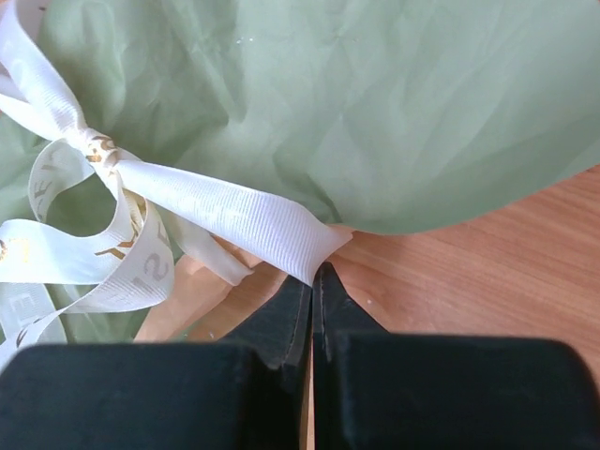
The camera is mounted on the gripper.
Tell me how far into the scene the cream ribbon located at column 201, row 202 sits, measured from the camera. (in cm) 12.5
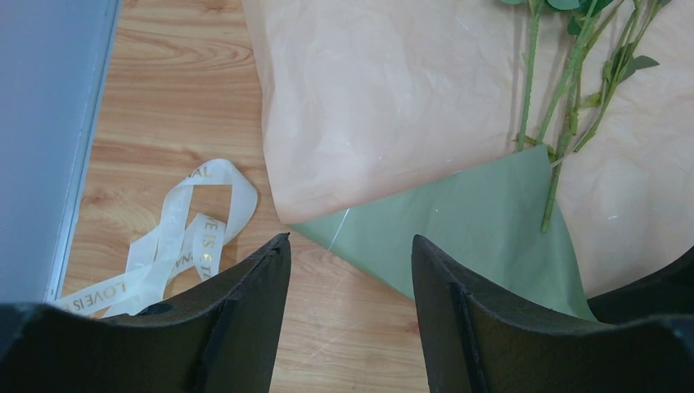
Tell me how far into the scene point column 351, row 177 sits, measured from the camera. (in cm) 33.7
